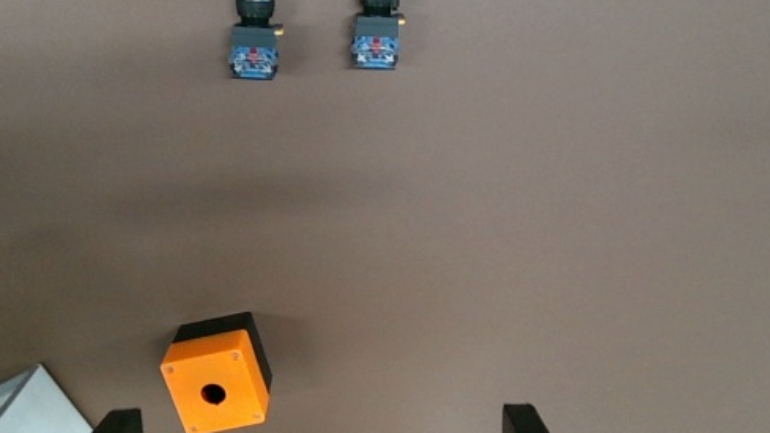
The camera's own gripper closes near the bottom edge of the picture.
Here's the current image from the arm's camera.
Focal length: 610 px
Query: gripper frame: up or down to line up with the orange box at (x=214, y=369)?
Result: Down
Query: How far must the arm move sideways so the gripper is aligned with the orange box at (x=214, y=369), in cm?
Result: Left 11 cm
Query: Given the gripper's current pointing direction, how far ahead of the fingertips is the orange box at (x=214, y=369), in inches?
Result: 13 in
